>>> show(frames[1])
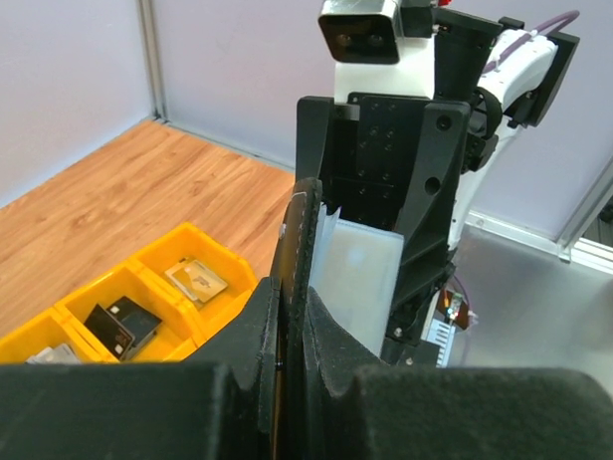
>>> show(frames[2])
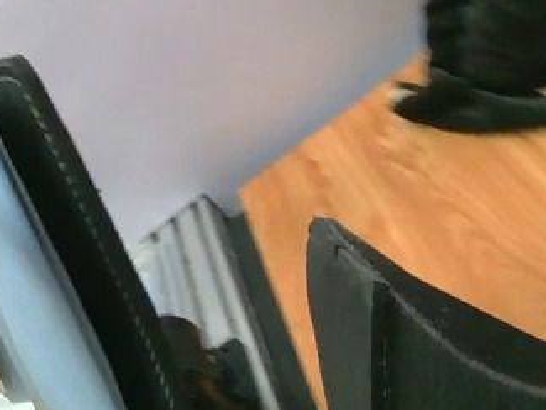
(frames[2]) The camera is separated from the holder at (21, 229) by 14cm.
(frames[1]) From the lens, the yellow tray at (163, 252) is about 70cm away.
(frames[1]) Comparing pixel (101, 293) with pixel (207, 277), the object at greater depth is pixel (207, 277).
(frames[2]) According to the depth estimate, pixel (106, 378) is 15cm from the camera.
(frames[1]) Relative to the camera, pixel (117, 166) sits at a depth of 94cm.
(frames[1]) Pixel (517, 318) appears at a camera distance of 75cm.
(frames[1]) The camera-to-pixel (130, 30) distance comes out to 97cm.
